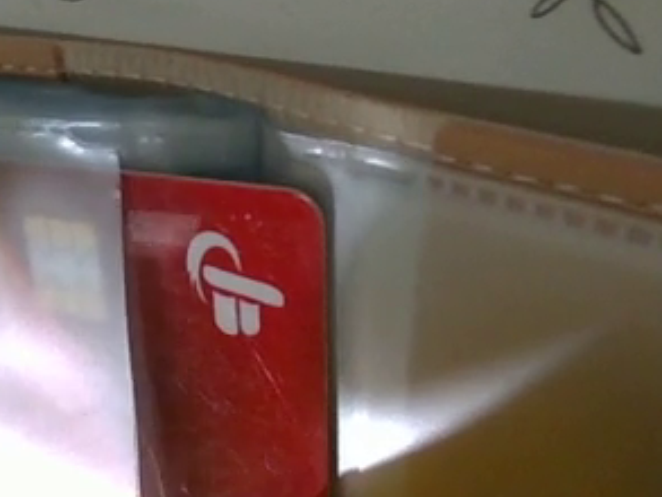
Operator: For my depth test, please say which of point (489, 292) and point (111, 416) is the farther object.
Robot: point (111, 416)
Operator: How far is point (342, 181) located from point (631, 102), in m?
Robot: Just about 0.023 m.
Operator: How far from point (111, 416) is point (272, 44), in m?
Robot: It's about 0.045 m.
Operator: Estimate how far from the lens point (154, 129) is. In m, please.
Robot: Depth: 0.078 m.
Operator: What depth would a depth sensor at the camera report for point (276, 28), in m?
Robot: Depth: 0.079 m.
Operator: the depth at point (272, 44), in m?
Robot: About 0.080 m from the camera.
